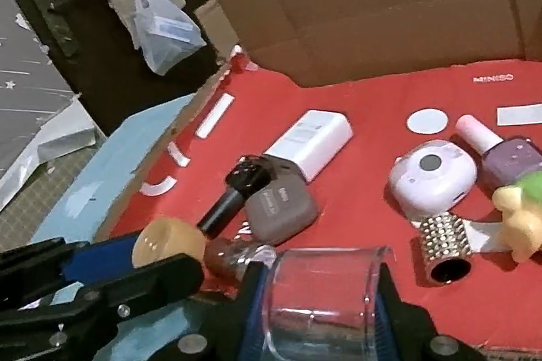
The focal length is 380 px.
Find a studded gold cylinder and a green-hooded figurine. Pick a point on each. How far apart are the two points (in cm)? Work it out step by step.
Studded gold cylinder: pixel (444, 243), depth ≈ 17.6 cm
Green-hooded figurine: pixel (537, 206), depth ≈ 15.5 cm
Offset across the image ≈ 4.4 cm
Depth offset = 17.6 - 15.5 = 2.1 cm
Distance = sqrt(offset across the image^2 + depth offset^2) = sqrt(4.4^2 + 2.1^2) = 4.9 cm
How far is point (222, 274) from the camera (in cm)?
23.5
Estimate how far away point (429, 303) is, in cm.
18.2
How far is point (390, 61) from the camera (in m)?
0.344
